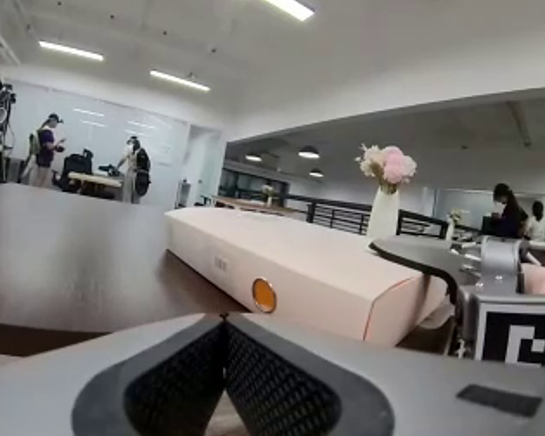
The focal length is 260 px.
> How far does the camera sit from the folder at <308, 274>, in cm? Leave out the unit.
17.9
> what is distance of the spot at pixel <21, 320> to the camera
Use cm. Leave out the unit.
12.1
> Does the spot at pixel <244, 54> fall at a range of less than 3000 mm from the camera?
No.
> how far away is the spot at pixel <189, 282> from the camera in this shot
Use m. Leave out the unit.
0.286
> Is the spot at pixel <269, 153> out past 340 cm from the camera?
Yes.
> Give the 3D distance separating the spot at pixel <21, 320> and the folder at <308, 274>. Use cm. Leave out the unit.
19.5
